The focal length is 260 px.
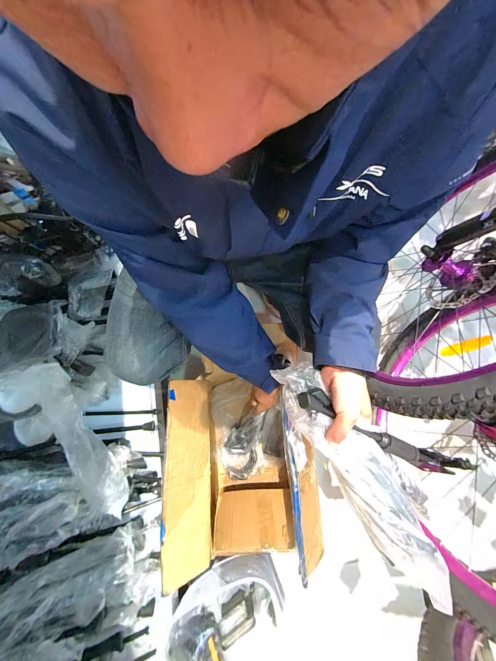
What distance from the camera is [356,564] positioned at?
672mm

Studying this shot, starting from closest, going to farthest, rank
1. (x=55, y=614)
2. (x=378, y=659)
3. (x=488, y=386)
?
(x=488, y=386)
(x=55, y=614)
(x=378, y=659)

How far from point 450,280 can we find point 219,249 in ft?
1.785

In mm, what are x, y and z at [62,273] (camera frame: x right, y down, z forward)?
(-463, -142, 640)

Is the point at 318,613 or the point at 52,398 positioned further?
the point at 318,613

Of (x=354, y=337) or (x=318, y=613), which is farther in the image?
(x=318, y=613)

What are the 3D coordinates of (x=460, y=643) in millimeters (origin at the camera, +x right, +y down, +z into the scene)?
(326, 480, 393)

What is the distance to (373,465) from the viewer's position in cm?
36.4

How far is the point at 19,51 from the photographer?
0.146 m

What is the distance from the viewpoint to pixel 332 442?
0.376 m

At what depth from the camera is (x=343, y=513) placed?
27.85 inches

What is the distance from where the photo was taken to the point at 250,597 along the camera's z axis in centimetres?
51.7

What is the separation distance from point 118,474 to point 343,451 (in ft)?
1.356

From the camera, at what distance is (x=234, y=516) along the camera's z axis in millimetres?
604

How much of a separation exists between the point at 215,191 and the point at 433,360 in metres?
0.820

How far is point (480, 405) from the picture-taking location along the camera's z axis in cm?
34.6

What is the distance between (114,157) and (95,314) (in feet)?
1.766

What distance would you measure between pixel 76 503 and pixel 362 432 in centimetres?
54.9

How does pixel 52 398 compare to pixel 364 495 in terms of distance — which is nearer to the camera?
pixel 364 495

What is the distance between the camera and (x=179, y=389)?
0.557 metres

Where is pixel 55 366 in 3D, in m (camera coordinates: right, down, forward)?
(-0.373, 0.070, 0.494)

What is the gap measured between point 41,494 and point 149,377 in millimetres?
325

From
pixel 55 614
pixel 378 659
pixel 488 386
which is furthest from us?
pixel 378 659
